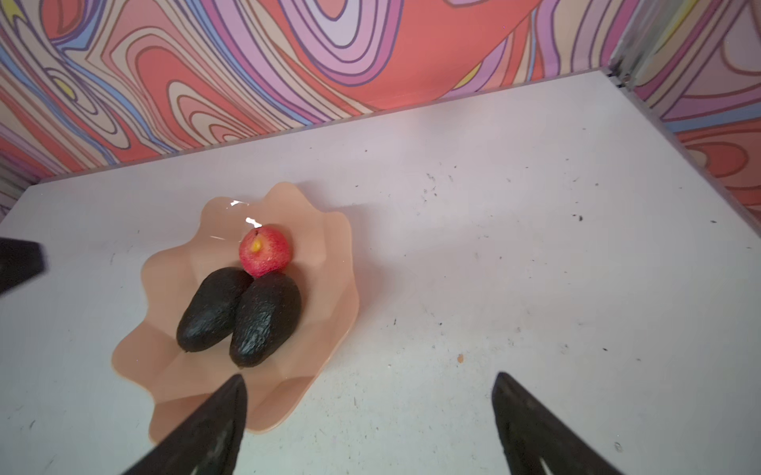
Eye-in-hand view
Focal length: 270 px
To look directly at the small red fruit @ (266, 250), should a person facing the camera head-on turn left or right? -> right
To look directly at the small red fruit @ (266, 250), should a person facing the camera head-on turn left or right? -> right
